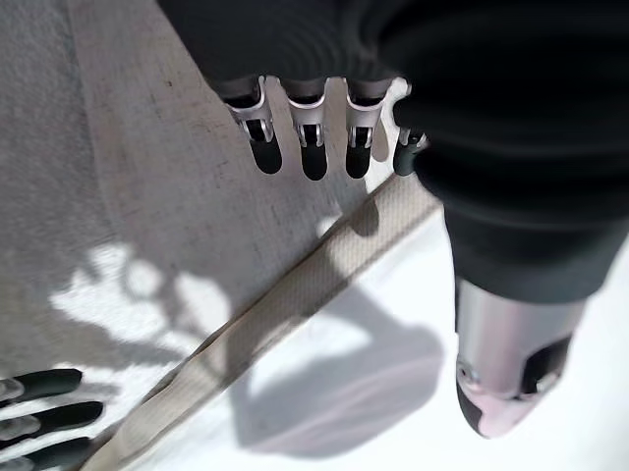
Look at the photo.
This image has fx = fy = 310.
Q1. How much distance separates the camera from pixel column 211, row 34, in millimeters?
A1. 66

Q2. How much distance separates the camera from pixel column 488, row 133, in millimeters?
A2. 49

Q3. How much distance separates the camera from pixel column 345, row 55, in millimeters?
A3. 62

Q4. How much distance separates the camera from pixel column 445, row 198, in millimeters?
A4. 63

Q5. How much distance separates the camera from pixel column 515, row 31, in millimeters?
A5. 42

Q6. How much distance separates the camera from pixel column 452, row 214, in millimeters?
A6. 68

